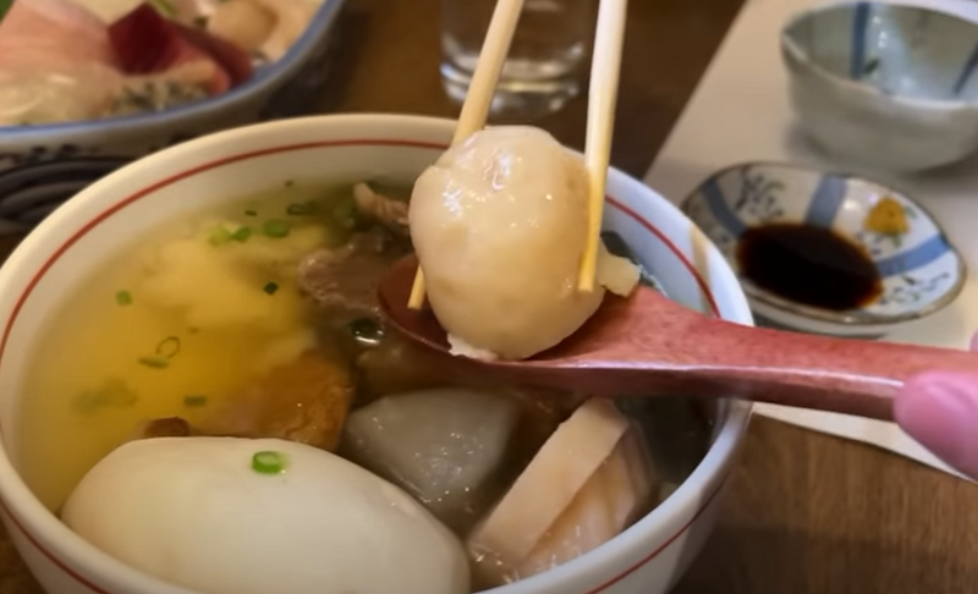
The small blue and white dish near (849, 219), length end to end?
Answer:
around 3.1in
